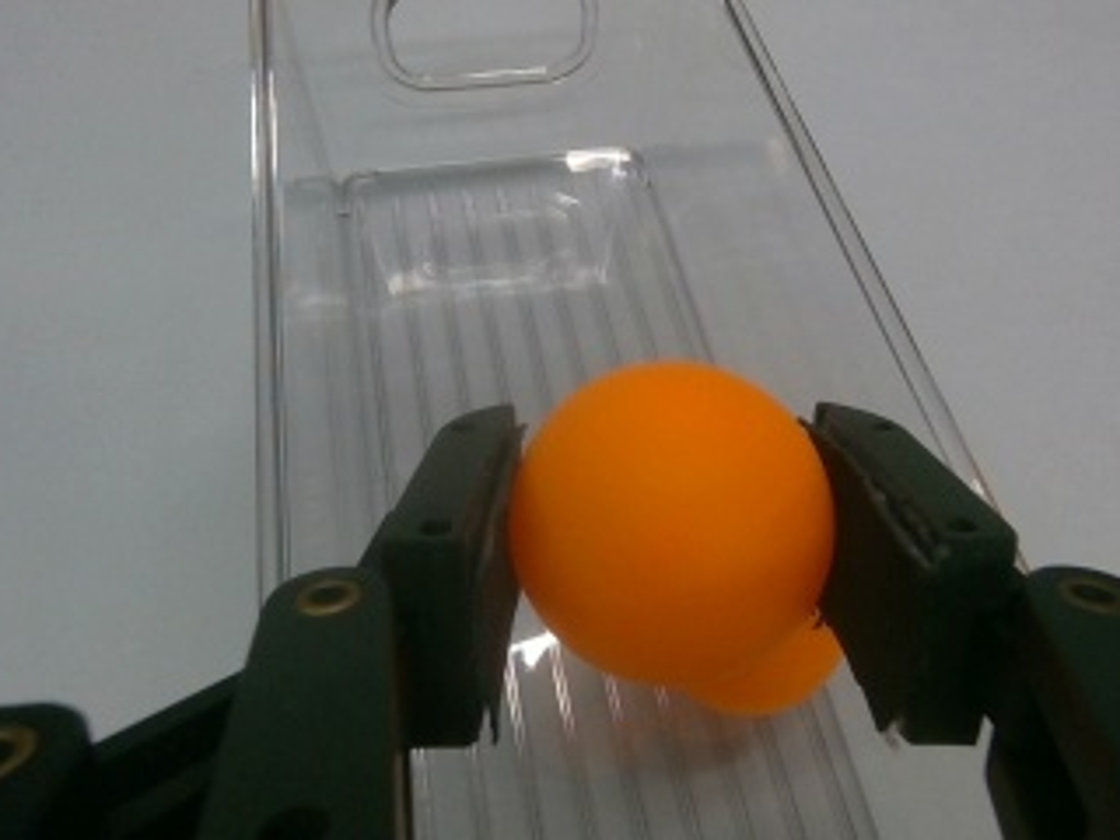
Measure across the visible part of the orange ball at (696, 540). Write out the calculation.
True size: about 3.7 cm
Edge pixels: (513, 549), (834, 534)
Size in pixels = sqrt((834 - 513)^2 + (549 - 534)^2) = 321 px
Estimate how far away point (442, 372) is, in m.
0.198
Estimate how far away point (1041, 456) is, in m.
0.199
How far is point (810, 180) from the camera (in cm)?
24.1
